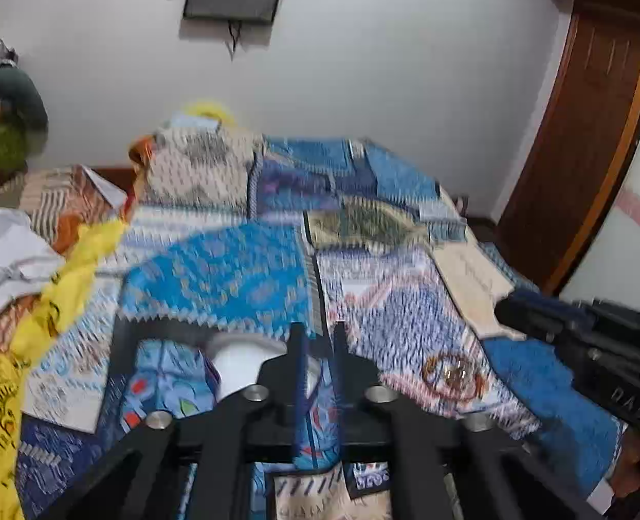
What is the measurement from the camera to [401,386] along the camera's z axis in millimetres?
249

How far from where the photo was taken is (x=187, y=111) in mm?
1268

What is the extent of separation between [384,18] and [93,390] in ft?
5.565

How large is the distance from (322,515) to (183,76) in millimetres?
1535

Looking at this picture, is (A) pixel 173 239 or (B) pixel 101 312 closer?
(B) pixel 101 312

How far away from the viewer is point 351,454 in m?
0.068

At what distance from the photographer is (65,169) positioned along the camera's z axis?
717mm

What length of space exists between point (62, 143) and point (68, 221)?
0.891 metres

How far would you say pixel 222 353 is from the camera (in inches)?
10.14

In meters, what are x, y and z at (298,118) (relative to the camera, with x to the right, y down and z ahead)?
(-0.107, -0.695, 1.441)

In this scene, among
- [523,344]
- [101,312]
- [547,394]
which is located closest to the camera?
[547,394]

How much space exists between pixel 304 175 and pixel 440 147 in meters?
1.347

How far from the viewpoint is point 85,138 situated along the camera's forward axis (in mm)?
1153

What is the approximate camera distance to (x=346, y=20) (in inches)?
45.90

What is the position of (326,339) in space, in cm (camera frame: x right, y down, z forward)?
(0.7, 8.4, 32.5)

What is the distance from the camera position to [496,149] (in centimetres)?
183.5

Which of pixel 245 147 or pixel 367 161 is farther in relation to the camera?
pixel 367 161
